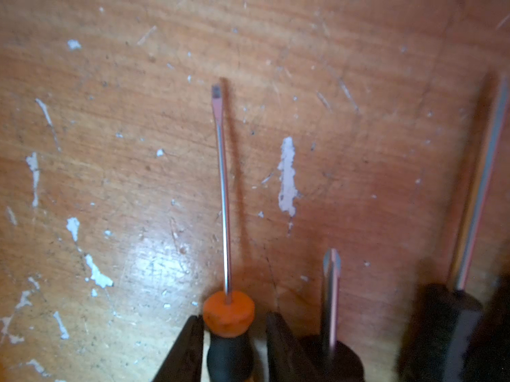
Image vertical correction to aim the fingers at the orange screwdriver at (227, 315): Up.
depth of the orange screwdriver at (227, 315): 0.084 m.
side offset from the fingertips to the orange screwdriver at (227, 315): 0.003 m to the left.
